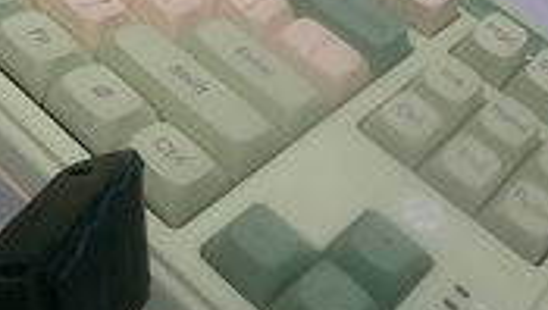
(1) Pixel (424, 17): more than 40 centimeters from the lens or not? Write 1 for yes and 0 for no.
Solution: 0
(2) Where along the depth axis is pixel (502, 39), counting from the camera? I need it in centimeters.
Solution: Around 19.8 centimeters
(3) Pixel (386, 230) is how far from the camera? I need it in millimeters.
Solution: Around 153 millimeters
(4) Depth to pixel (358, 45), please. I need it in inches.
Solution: Around 7.6 inches
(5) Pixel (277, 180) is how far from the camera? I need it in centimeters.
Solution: Around 16.3 centimeters
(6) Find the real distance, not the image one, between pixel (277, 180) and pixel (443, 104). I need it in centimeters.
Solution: Around 5.2 centimeters
